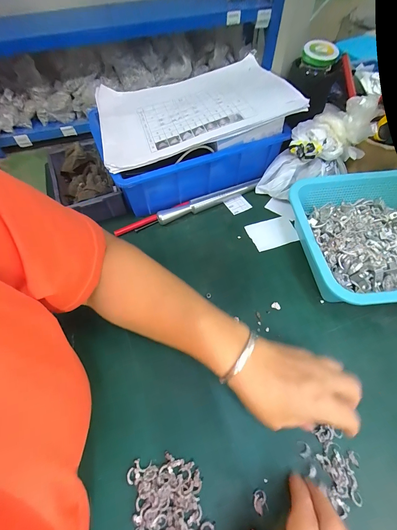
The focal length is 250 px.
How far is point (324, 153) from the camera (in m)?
0.356
